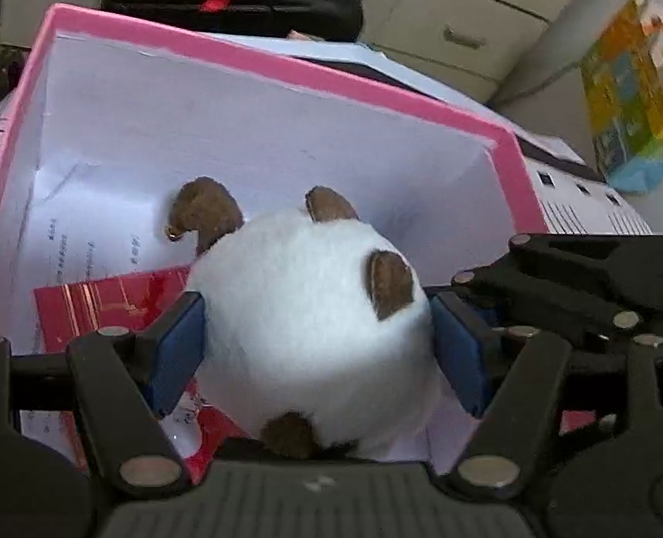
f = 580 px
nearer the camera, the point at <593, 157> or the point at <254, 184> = The point at <254, 184>.
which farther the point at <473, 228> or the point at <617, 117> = The point at <617, 117>.
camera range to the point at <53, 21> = 0.17 meters.
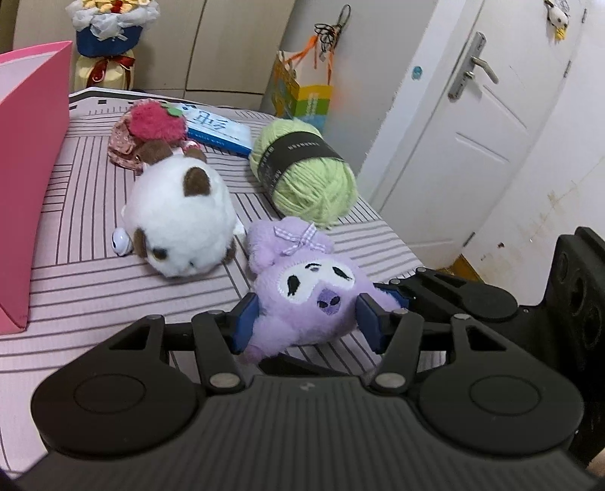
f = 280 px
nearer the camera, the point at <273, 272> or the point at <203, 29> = The point at <273, 272>.
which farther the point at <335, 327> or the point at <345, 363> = The point at <345, 363>.
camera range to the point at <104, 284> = 0.15 meters.
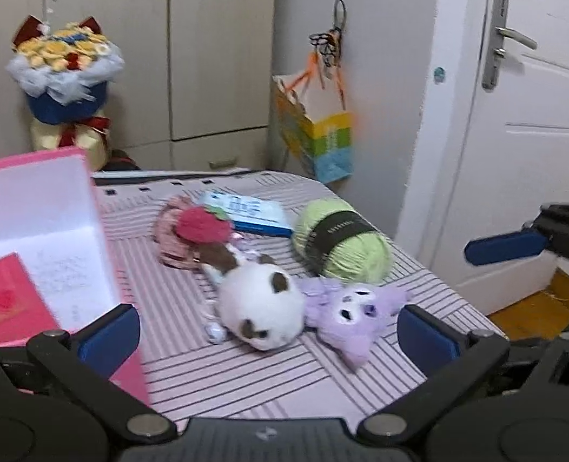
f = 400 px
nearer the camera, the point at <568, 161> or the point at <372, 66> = The point at <372, 66>.
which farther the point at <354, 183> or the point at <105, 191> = The point at <354, 183>.
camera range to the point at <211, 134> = 1.27 meters.
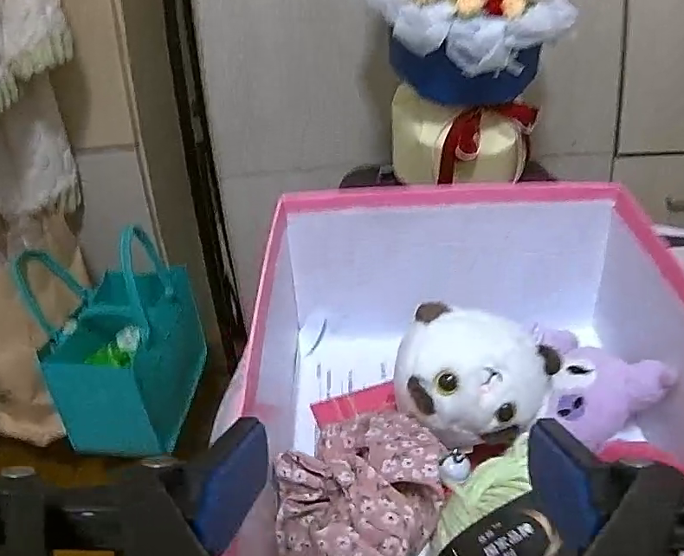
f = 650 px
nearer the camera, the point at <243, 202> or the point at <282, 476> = The point at <282, 476>.
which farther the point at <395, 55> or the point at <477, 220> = The point at <395, 55>.
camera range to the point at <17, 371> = 1.00 meters.
